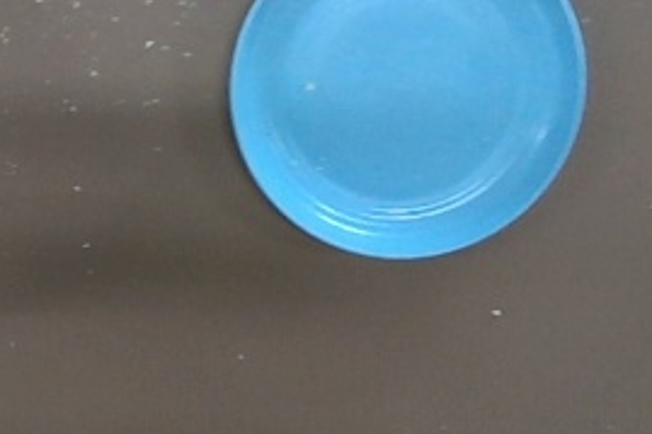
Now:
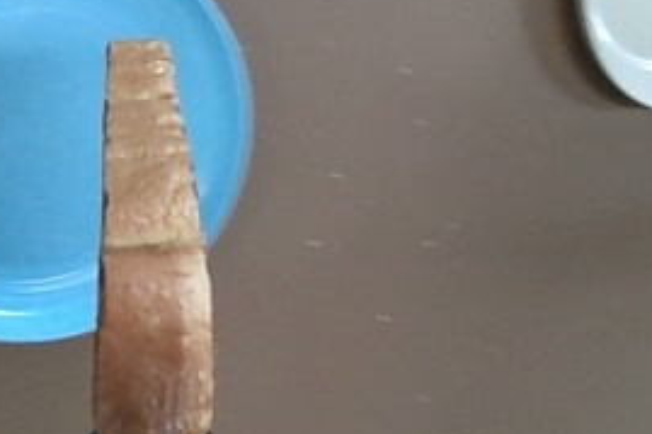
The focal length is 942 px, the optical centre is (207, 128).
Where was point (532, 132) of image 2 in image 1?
out of view
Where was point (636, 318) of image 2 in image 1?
out of view
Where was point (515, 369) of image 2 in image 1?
out of view
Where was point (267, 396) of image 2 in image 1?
[603, 347]
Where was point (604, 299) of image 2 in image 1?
out of view
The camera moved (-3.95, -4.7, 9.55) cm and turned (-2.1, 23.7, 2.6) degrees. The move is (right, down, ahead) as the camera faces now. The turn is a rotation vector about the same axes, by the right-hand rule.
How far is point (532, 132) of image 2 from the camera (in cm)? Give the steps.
Match in image 1: out of view, so can't triangulate
Depth by eye ≈ 58.6 cm
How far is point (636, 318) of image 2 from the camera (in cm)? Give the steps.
Match in image 1: out of view, so can't triangulate
Depth by eye ≈ 67.1 cm
